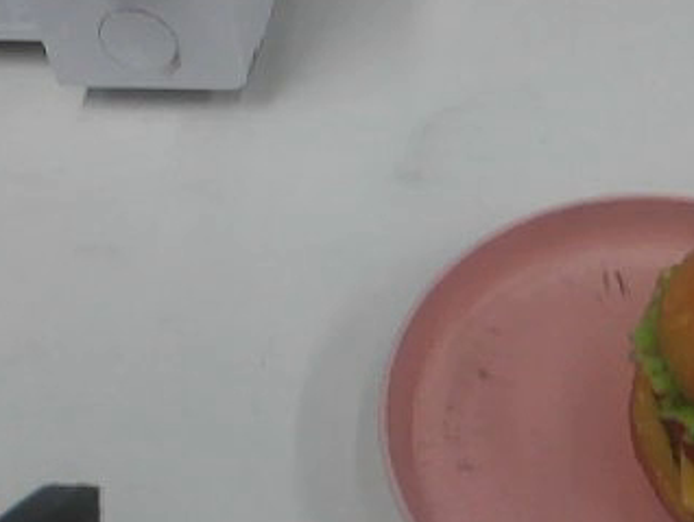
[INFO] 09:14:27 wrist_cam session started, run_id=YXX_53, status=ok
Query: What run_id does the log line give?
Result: The run_id is YXX_53.
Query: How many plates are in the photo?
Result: There is one plate.
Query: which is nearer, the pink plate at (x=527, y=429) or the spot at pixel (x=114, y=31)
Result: the pink plate at (x=527, y=429)
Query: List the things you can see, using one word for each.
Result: Plate, burger, table, device, gripper
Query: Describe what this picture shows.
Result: A burger with lettuce sits on a pink plate on a white surface, with part of a grey object at the top left and a dark piece at the bottom left corner.
